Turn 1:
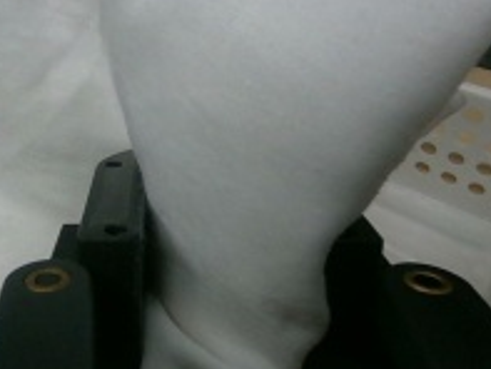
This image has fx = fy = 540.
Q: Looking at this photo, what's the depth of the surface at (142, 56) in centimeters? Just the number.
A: 8.5
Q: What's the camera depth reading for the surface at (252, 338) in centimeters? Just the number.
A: 8.2
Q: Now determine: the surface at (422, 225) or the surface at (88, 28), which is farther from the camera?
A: surface at (422, 225)
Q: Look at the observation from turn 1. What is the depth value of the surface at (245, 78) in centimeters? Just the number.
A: 7.3
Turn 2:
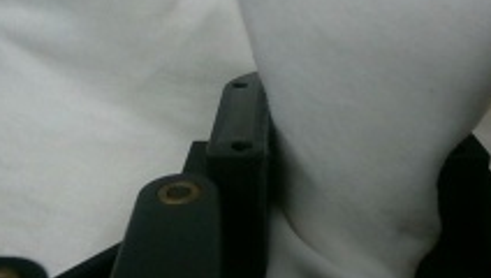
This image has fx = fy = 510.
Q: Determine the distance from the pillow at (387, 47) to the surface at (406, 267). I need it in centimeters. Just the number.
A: 3.5
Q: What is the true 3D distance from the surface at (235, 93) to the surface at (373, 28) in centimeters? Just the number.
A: 3.3
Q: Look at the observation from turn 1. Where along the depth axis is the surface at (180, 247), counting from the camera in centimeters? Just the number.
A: 8.3
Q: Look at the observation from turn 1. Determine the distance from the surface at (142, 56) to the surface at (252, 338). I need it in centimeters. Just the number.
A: 4.7
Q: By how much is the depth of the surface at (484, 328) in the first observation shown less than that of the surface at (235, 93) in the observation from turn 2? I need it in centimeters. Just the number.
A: 2.6
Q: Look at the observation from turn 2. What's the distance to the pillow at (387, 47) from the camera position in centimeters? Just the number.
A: 6.8
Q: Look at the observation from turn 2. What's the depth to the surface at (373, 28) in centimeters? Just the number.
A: 6.9
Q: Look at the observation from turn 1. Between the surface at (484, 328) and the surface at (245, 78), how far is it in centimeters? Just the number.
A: 4.1
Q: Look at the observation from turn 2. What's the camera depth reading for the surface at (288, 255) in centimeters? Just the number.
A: 8.2
